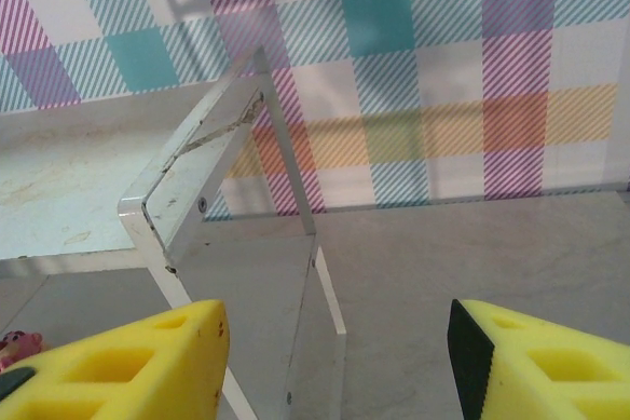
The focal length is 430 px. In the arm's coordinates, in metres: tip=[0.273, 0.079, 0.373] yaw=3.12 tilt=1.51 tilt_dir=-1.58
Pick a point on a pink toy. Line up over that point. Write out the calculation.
Pink toy: at (17, 344)
Going straight down, the gripper lands: below the image
Gap right in the image: about -0.288 m
Gap up in the image: about 0.154 m
Image right, in the arm's axes = (cos(yaw), sin(yaw)) = (cos(3.12), sin(3.12)) = (-1.000, 0.022)
Image up, in the arm's axes = (-sin(yaw), cos(yaw)) = (-0.022, -1.000)
Move = gap right * image right + gap up * image up = -0.288 * (-1.000, 0.022) + 0.154 * (-0.022, -1.000) = (0.285, -0.160) m
Goal = tip + move = (0.273, 0.079) + (0.285, -0.160) = (0.558, -0.081) m
Length of the move = sqrt(0.285^2 + (-0.160)^2) = 0.327 m
Lined up to begin with (within 0.02 m)? 0.327 >= 0.02, so no
